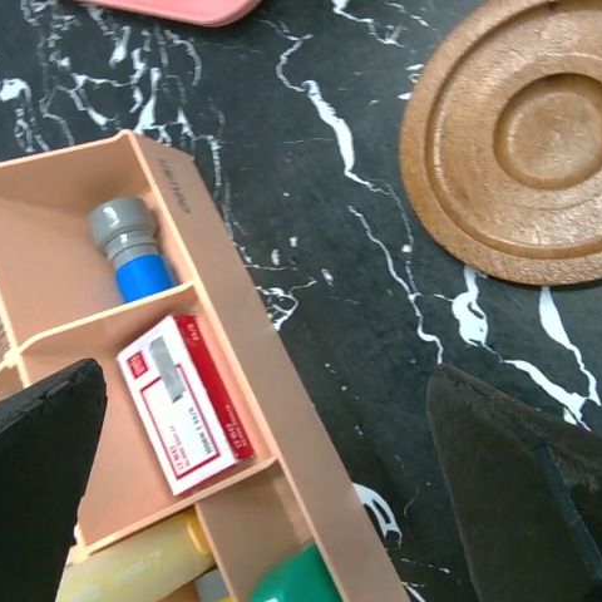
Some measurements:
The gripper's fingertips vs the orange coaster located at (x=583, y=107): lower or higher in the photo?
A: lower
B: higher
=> A: lower
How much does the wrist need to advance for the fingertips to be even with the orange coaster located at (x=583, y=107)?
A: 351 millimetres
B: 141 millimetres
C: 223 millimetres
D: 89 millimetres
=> D: 89 millimetres
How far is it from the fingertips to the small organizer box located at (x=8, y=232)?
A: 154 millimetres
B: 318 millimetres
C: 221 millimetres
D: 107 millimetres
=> A: 154 millimetres
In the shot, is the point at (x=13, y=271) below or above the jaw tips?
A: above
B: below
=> A: above
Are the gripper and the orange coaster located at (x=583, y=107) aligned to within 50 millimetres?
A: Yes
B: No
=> B: No
